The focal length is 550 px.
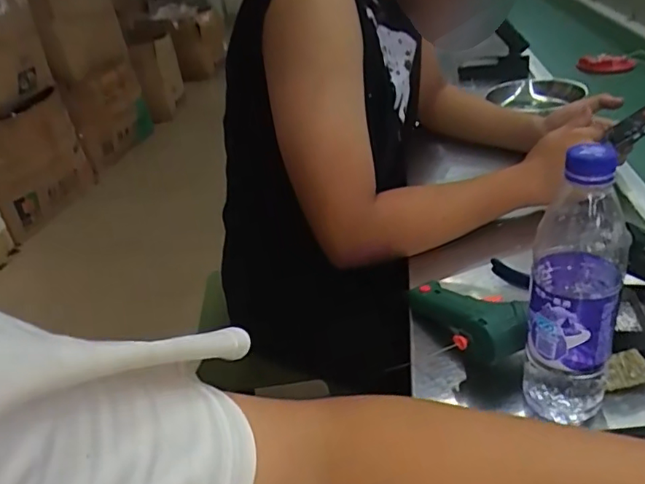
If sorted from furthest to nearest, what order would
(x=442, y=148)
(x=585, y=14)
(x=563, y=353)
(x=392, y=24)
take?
(x=585, y=14) > (x=442, y=148) > (x=392, y=24) > (x=563, y=353)

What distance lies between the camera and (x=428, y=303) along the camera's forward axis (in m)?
0.58

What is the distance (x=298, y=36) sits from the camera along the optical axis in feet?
2.17

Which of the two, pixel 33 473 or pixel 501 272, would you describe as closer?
pixel 33 473

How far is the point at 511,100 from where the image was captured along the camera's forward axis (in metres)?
1.16

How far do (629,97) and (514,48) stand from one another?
0.30 m

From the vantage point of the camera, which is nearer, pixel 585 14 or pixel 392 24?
pixel 392 24

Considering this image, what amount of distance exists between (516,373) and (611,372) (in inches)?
3.18

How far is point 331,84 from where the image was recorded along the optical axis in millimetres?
684

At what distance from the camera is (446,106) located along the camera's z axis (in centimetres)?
101.9

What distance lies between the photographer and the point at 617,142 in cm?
79.2

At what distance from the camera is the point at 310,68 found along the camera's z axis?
67.4 centimetres

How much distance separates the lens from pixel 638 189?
2.608ft

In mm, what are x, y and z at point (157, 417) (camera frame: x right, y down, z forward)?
(-66, 70, 222)

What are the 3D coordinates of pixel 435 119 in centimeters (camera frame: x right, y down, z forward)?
(21.0, -22.8, 102.7)

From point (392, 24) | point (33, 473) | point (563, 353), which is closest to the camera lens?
point (33, 473)

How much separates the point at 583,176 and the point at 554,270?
4.08 inches

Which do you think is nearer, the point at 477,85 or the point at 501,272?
the point at 501,272

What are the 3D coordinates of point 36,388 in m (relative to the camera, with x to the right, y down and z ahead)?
(-0.091, 0.046, 0.177)

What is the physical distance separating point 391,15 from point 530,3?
63.0 cm

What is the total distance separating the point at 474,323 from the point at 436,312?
0.245ft

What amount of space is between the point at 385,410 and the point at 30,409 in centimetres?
20.0

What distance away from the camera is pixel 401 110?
85.8 cm
